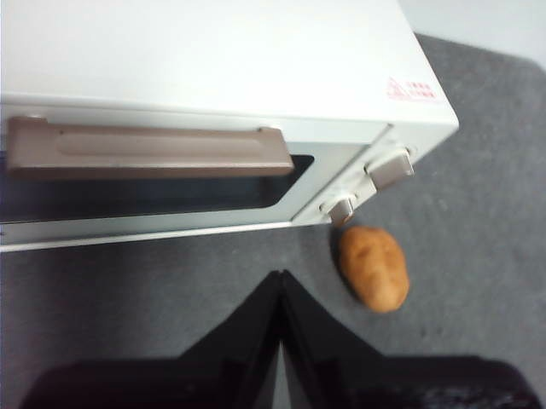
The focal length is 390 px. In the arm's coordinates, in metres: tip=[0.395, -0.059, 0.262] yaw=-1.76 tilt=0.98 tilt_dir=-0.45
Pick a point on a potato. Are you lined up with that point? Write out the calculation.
Potato: at (373, 267)
Where the gripper would land, going straight down: (168, 395)
Offset right in the picture ~ 0.180 m
Offset up in the picture ~ 0.120 m
Picture right, in the arm's axes = (cos(yaw), sin(yaw)) = (cos(-1.76), sin(-1.76)) = (-0.188, -0.982)
Picture up, in the arm's axes = (-sin(yaw), cos(yaw)) = (0.982, -0.188)
Move = offset right * picture right + offset up * picture up = 0.180 * (-0.188, -0.982) + 0.120 * (0.982, -0.188) = (0.084, -0.199) m
Goal = tip + move = (0.395, -0.059) + (0.084, -0.199) = (0.479, -0.258) m
Length of the move = sqrt(0.084**2 + (-0.199)**2) = 0.216 m
Lined up (within 0.02 m)? 0.216 >= 0.02, so no
